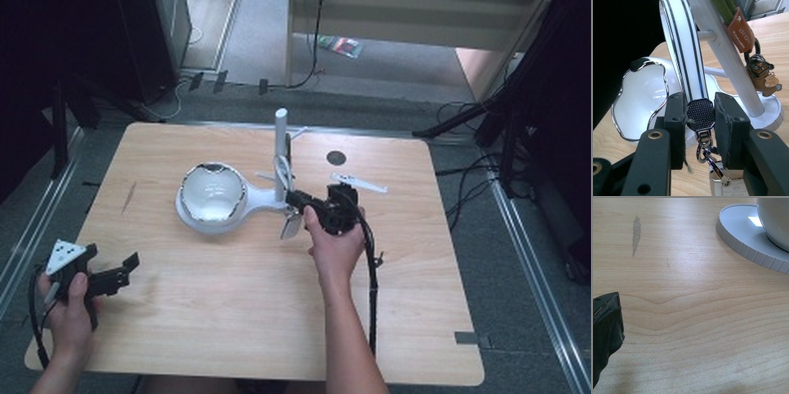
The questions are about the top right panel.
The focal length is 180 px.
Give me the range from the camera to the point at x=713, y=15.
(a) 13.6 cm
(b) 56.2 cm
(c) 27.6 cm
a
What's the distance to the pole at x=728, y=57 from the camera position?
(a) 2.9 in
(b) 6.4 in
b
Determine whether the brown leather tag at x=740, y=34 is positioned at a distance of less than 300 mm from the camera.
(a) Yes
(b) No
a
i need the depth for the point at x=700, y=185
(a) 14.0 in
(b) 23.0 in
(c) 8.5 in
c
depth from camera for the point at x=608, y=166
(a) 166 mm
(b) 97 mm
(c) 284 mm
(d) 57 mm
d
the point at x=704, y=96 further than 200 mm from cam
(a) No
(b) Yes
a
